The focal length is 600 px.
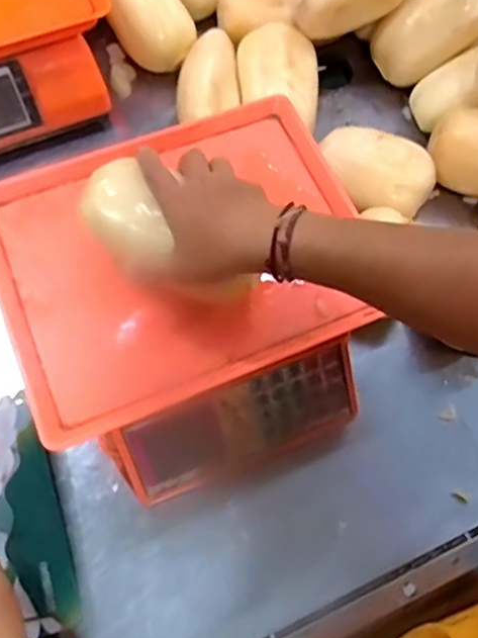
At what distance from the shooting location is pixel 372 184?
23.79 inches

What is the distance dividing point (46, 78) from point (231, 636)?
1.821 feet

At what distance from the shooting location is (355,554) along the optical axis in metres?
0.52

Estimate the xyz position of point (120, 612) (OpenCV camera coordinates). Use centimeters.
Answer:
(-9.5, 23.6, 48.8)

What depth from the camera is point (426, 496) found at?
1.782 ft

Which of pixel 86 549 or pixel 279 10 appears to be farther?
pixel 279 10

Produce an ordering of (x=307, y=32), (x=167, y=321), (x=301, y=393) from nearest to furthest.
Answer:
(x=167, y=321) < (x=301, y=393) < (x=307, y=32)

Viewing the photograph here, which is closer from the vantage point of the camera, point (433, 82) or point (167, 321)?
point (167, 321)

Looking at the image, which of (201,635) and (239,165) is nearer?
(201,635)

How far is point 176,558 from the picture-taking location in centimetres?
51.6

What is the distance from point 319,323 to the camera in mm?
481

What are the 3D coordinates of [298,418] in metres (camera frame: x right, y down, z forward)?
(0.052, 0.085, 0.522)

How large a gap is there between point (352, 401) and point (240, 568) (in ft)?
0.56

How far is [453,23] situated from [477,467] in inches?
18.14

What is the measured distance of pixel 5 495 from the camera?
0.51 m

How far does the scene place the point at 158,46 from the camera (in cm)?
66.8

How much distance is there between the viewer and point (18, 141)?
0.64 m

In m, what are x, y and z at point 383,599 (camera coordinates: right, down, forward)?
(0.116, 0.225, 0.485)

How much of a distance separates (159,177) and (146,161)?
0.03 metres

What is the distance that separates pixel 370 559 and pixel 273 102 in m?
0.42

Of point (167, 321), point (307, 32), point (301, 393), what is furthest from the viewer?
point (307, 32)

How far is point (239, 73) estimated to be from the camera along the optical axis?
65.9cm

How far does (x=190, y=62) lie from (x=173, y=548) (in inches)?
19.50
